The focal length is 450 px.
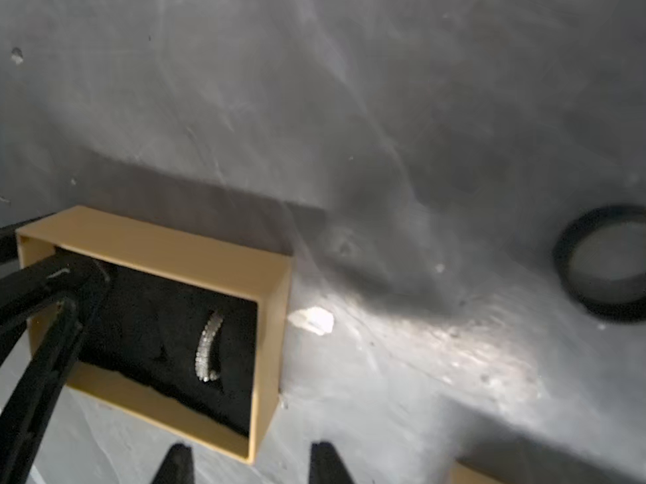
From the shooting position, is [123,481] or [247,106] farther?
[123,481]

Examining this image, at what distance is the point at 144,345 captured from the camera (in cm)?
13.6

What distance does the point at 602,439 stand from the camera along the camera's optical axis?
0.418 ft

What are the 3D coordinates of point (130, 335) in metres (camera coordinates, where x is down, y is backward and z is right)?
(0.028, -0.137, -0.062)

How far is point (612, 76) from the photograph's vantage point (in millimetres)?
100

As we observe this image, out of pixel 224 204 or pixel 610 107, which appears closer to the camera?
pixel 610 107

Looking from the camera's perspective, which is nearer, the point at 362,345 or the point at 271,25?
the point at 271,25

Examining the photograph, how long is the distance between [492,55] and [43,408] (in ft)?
0.45

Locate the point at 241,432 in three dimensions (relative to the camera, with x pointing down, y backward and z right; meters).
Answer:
(0.054, -0.137, -0.025)

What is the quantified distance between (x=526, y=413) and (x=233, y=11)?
4.76 inches

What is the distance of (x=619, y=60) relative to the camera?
99mm

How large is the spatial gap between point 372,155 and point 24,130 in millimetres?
114

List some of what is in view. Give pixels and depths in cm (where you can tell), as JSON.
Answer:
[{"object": "black band", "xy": [627, 264]}, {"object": "tan box", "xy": [167, 246], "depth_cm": 12.4}]

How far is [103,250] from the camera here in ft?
0.38

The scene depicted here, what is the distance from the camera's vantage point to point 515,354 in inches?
4.90

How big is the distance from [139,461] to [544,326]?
0.15 metres

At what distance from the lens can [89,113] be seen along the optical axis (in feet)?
0.41

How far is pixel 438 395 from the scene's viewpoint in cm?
13.3
